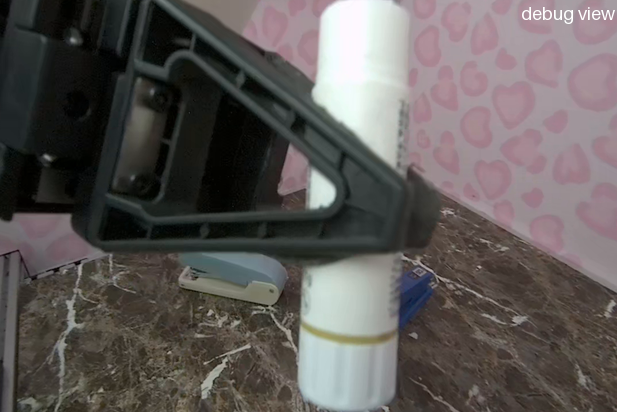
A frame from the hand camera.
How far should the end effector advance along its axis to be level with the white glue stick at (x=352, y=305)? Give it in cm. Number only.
0.7
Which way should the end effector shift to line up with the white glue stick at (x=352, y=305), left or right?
right
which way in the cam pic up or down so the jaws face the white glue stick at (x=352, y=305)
up
